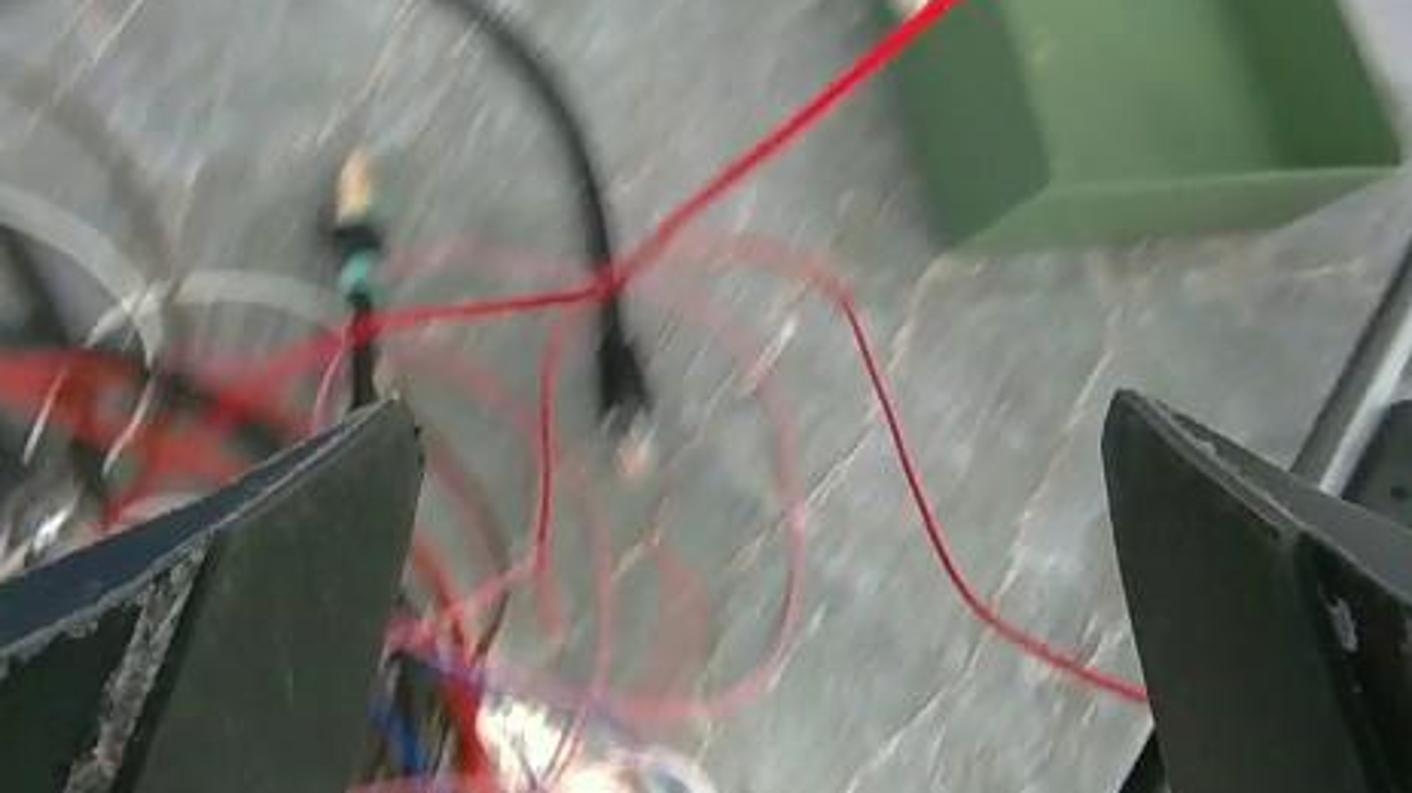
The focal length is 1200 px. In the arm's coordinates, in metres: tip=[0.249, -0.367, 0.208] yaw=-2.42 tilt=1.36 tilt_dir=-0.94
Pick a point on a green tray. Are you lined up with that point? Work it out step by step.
Green tray: pixel (1160, 77)
Going straight down, the gripper lands at: (463, 654)
Gap right in the picture ≈ 0.267 m
Gap up in the picture ≈ 0.257 m
Picture right, in the arm's axes = (cos(yaw), sin(yaw)) = (cos(-2.42), sin(-2.42)) = (-0.751, -0.661)
Picture up, in the arm's axes = (-sin(yaw), cos(yaw)) = (0.661, -0.751)
Move = gap right × picture right + gap up × picture up = 0.267 × (-0.751, -0.661) + 0.257 × (0.661, -0.751) = (-0.031, -0.369) m
Target = tip + move = (0.249, -0.367) + (-0.031, -0.369) = (0.218, -0.736) m
Distance to move = √((-0.031)² + (-0.369)²) = 0.370 m
Lined up (within 0.02 m)? 0.370 ≥ 0.02, so no
